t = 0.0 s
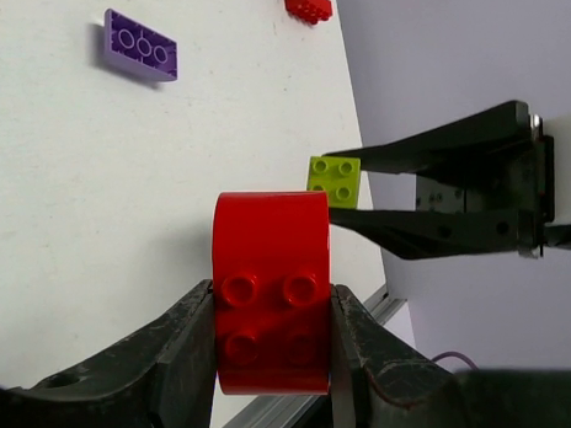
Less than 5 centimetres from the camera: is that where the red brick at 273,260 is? No.
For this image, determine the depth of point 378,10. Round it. ~74 centimetres.
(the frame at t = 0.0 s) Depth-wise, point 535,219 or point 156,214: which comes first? Point 535,219.
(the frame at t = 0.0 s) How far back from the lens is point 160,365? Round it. ~8 centimetres.
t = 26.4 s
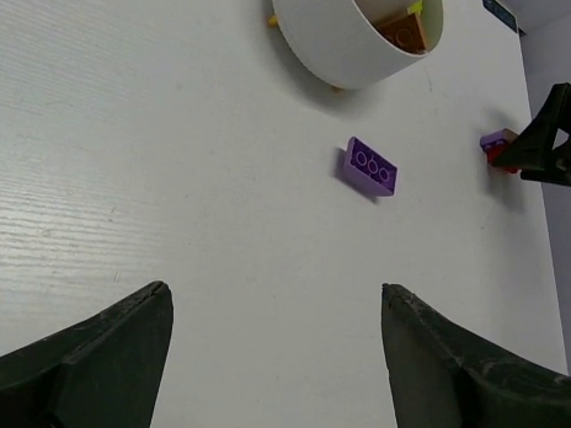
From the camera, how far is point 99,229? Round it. ~31 centimetres.
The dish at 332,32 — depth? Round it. ~40 centimetres.
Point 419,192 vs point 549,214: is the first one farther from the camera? No.
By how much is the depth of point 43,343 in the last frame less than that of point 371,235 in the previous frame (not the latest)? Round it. 22 centimetres.
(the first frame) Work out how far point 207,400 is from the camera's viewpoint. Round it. ~12 centimetres.
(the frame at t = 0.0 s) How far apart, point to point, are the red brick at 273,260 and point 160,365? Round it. ~5 centimetres.
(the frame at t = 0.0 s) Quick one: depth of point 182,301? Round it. ~13 centimetres.
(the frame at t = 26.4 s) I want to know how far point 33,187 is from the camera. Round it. ~29 centimetres.
